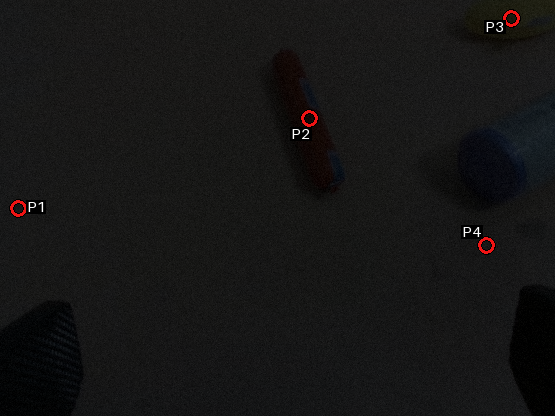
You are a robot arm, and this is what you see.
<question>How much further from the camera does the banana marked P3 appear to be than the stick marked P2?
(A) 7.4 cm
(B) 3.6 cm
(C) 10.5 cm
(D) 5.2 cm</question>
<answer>A</answer>
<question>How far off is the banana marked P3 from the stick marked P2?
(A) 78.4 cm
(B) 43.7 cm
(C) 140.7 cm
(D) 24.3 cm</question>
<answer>D</answer>
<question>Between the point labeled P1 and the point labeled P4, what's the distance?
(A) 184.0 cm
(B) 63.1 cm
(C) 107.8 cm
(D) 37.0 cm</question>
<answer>D</answer>
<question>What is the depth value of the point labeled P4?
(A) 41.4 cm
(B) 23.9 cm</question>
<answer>A</answer>
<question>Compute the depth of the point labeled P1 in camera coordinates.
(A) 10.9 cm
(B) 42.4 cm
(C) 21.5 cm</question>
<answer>B</answer>
